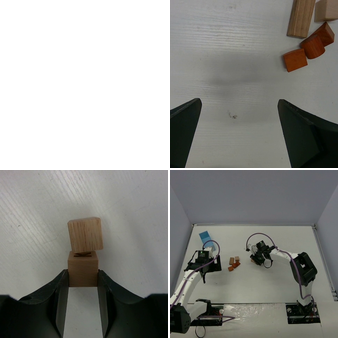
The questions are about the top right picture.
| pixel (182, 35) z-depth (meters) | 0.208 |
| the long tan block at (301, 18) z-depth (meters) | 0.219 |
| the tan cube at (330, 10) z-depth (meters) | 0.209 |
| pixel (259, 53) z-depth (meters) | 0.234 |
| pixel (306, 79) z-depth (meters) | 0.259 |
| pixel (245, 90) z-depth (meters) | 0.245 |
